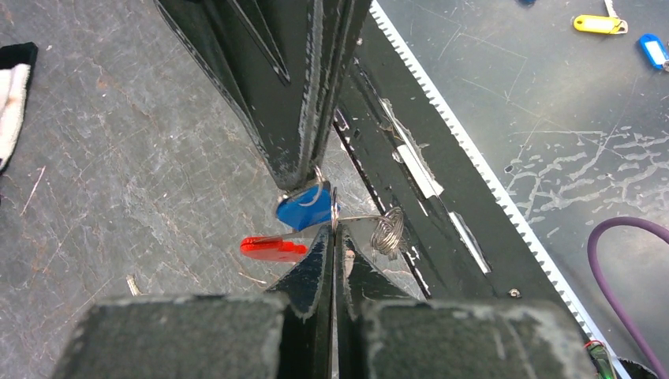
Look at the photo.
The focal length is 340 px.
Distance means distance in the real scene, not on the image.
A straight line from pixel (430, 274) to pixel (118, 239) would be 36.7cm long.
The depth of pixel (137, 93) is 46.9cm.
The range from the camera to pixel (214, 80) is 11.5cm.
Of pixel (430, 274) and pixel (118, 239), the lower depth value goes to pixel (430, 274).
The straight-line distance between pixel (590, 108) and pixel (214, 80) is 42.7cm.
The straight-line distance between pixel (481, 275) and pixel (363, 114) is 22.6cm.
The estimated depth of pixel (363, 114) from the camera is 41.8cm.
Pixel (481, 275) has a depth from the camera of 34.7cm.
